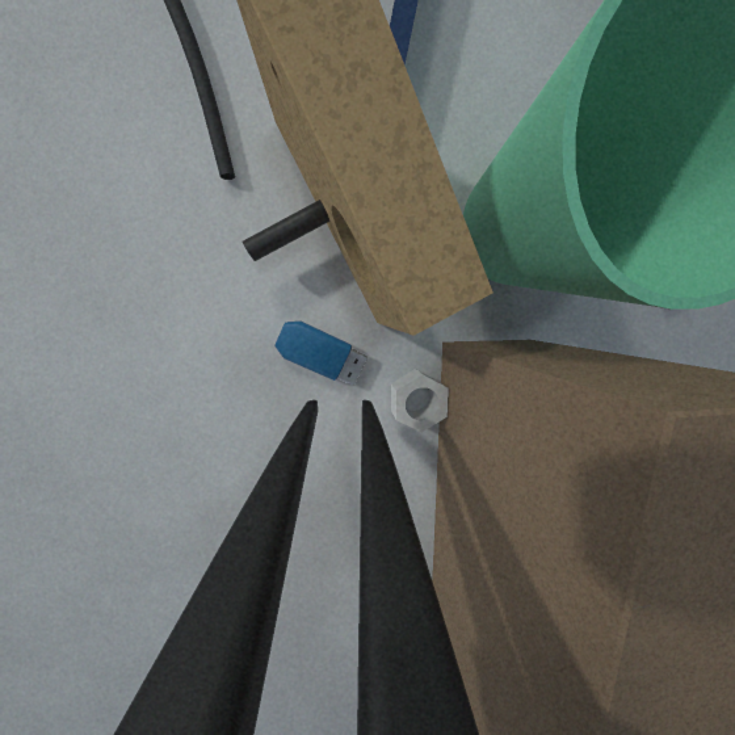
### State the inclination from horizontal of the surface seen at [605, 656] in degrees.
About 89 degrees

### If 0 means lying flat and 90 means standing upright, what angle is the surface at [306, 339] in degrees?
About 1 degree

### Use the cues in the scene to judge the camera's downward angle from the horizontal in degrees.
About 76 degrees

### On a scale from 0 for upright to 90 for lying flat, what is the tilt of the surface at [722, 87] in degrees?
About 10 degrees

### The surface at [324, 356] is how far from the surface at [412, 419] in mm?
About 52 millimetres

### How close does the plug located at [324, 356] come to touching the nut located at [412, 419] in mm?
About 18 millimetres

